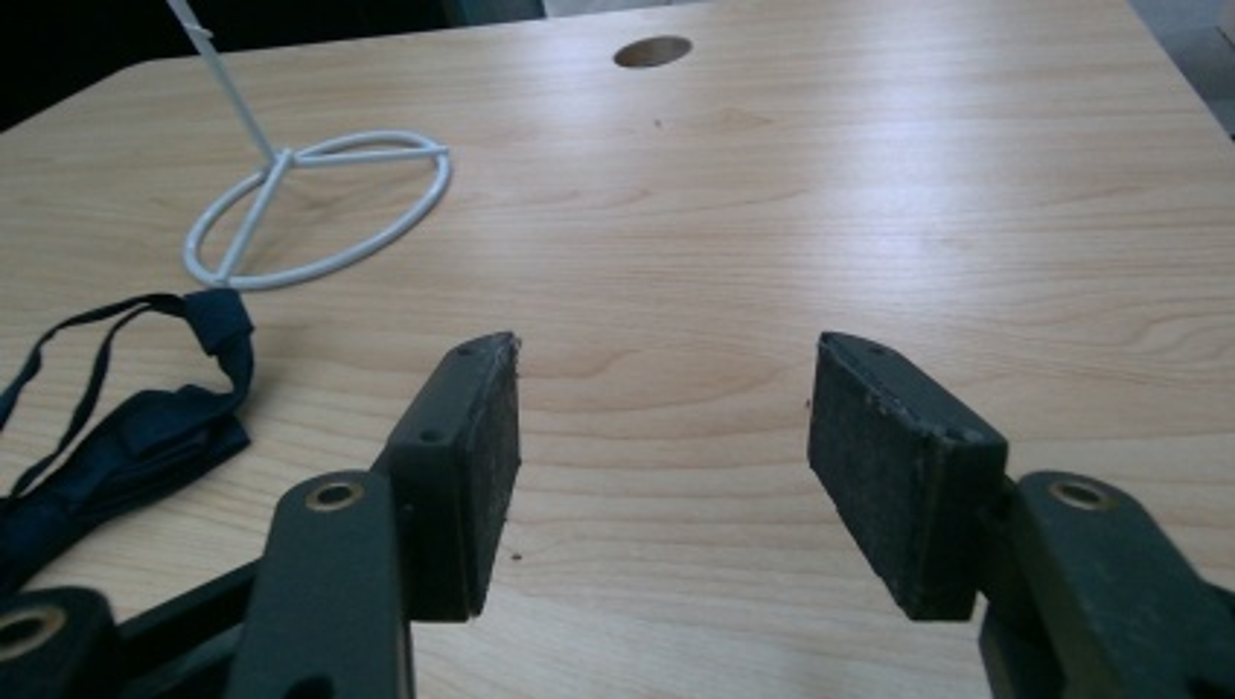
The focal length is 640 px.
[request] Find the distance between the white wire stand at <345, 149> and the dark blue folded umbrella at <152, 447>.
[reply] roughly 229 mm
